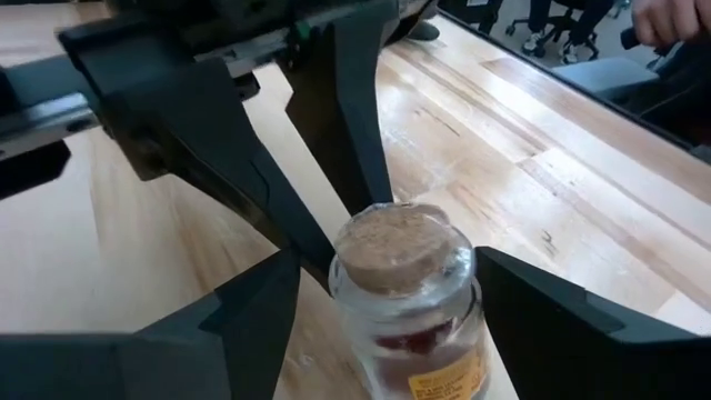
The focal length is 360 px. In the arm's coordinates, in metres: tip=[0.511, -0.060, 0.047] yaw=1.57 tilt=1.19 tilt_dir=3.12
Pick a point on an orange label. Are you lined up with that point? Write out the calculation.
Orange label: at (452, 382)
Where the gripper would land if lowered vertically: (378, 338)
Gap right in the picture ≈ 0.016 m
Gap up in the picture ≈ -0.029 m
Picture right, in the arm's axes = (cos(yaw), sin(yaw)) = (cos(1.57), sin(1.57)) = (0.001, 1.000)
Picture up, in the arm's axes = (-sin(yaw), cos(yaw)) = (-1.000, 0.001)
Move = gap right * picture right + gap up * picture up = 0.016 * (0.001, 1.000) + (-0.029) * (-1.000, 0.001) = (0.029, 0.016) m
Target = tip + move = (0.511, -0.060) + (0.029, 0.016) = (0.540, -0.044) m
Distance to move = sqrt(0.029^2 + 0.016^2) = 0.033 m
Lined up (within 0.02 m)? 0.033 >= 0.02, so no
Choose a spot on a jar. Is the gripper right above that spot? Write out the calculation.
Jar: at (406, 290)
Where the gripper would land if lowered vertically: (378, 338)
Gap right in the picture ≈ 0.000 m
Gap up in the picture ≈ -0.019 m (as if seen from straight overhead; perspective puts the point's pixel above the landing spot)
Picture right, in the arm's axes = (cos(yaw), sin(yaw)) = (cos(1.57), sin(1.57)) = (0.001, 1.000)
Picture up, in the arm's axes = (-sin(yaw), cos(yaw)) = (-1.000, 0.001)
Move = gap right * picture right + gap up * picture up = 0.000 * (0.001, 1.000) + (-0.019) * (-1.000, 0.001) = (0.019, 0.000) m
Target = tip + move = (0.511, -0.060) + (0.019, 0.000) = (0.530, -0.060) m
Distance to move = sqrt(0.019^2 + 0.000^2) = 0.019 m
Lined up (within 0.02 m)? 0.019 < 0.02, so yes
